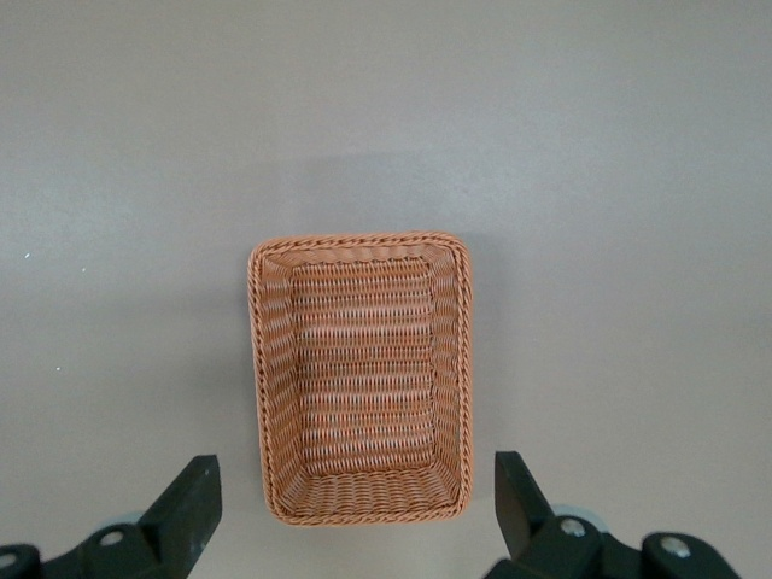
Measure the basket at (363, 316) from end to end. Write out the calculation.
Physical size ≈ 32.7 cm
Edges: (357, 235), (369, 522)
Size in pixels = √((369 − 357)² + (522 − 235)²) = 287 px
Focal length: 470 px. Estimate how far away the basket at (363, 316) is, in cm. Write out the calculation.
Depth = focal length × physical size ÷ size in pixels = 470 × 32.7 ÷ 287 = 53.6 cm
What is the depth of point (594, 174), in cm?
55.3
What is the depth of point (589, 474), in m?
0.601
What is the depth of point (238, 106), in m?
0.543
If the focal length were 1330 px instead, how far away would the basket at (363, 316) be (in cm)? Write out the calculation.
Depth = focal length × physical size ÷ size in pixels = 1330 × 32.7 ÷ 287 = 151.5 cm
